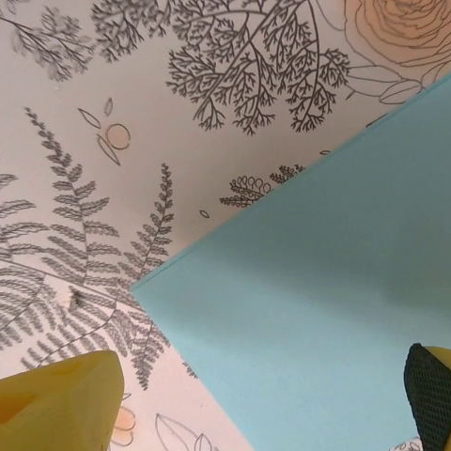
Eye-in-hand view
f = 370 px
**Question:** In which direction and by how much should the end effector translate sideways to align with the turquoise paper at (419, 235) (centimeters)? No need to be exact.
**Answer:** 5 centimeters to the right

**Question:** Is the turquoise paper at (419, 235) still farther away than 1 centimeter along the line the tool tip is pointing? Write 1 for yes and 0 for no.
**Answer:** 1

